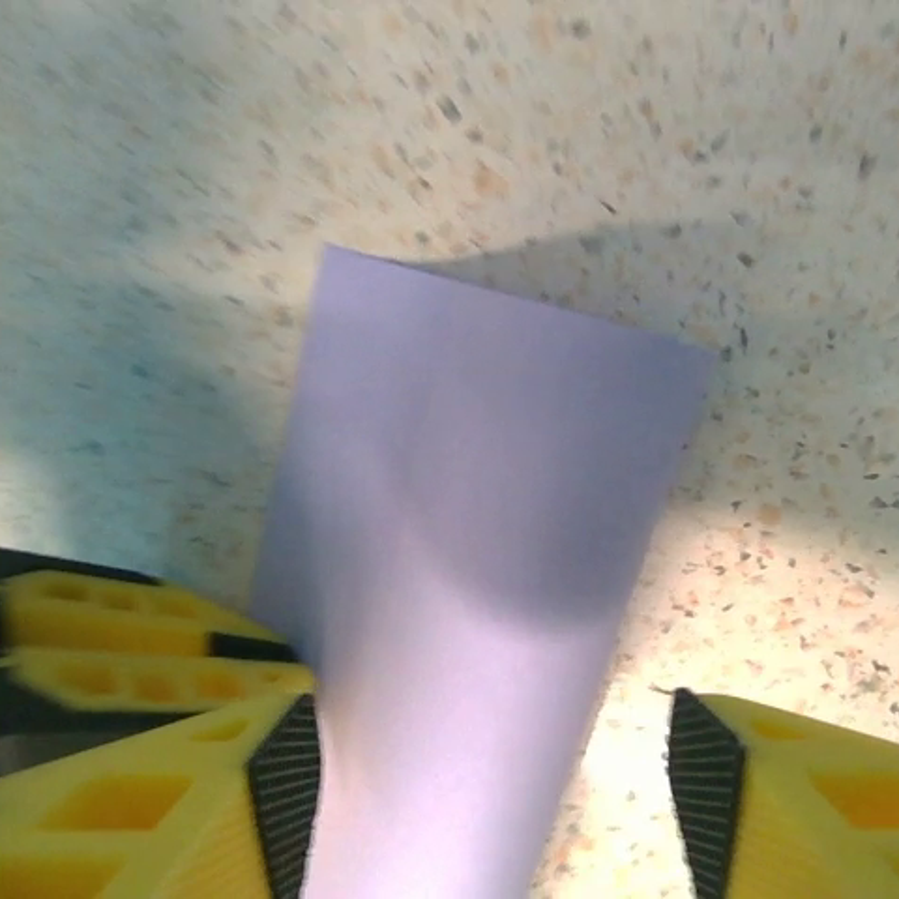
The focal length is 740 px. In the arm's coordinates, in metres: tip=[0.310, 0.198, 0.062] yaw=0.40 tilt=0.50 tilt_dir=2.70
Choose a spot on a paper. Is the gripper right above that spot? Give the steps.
Paper: at (482, 487)
Going straight down, the gripper lands at: (592, 604)
Offset right in the picture ~ -0.023 m
Offset up in the picture ~ 0.023 m
Picture right, in the arm's axes = (cos(yaw), sin(yaw)) = (cos(0.40), sin(0.40)) = (0.921, 0.389)
Picture up, in the arm's axes = (-sin(yaw), cos(yaw)) = (-0.389, 0.921)
Move = offset right * picture right + offset up * picture up = -0.023 * (0.921, 0.389) + 0.023 * (-0.389, 0.921) = (-0.030, 0.012) m
New position = tip + move = (0.310, 0.198) + (-0.030, 0.012) = (0.280, 0.210) m
Length of the move = sqrt((-0.030)**2 + 0.012**2) = 0.032 m
Lined up (within 0.02 m)? 0.032 >= 0.02, so no
